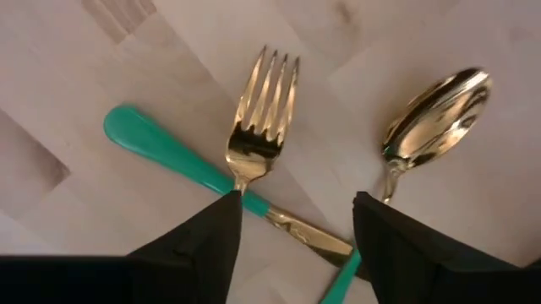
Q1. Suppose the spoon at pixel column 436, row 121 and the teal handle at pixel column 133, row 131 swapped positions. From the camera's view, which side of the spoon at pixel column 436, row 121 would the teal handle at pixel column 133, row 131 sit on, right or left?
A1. Right

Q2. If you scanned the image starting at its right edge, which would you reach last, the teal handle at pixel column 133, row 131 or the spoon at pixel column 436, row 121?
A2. The teal handle

